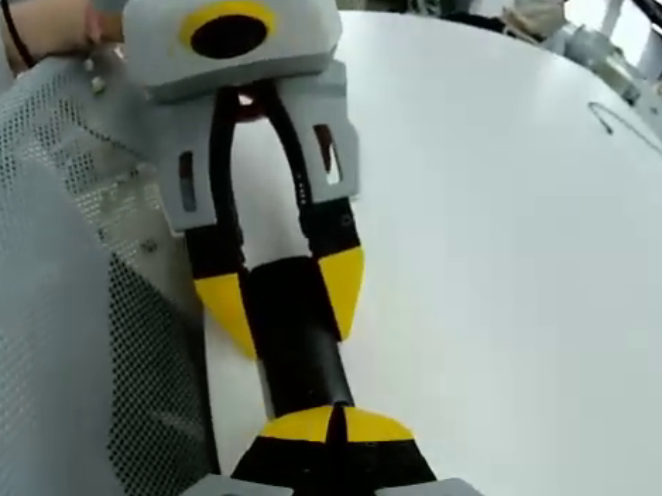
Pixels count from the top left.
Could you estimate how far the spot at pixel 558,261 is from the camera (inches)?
7.2 inches.
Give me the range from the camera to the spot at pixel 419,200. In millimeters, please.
207 millimeters.
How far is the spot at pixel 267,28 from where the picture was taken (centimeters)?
6.8 centimeters.
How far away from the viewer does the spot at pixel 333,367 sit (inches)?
5.1 inches.
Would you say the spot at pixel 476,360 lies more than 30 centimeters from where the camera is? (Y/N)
N.
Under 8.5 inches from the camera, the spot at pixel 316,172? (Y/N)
Y.
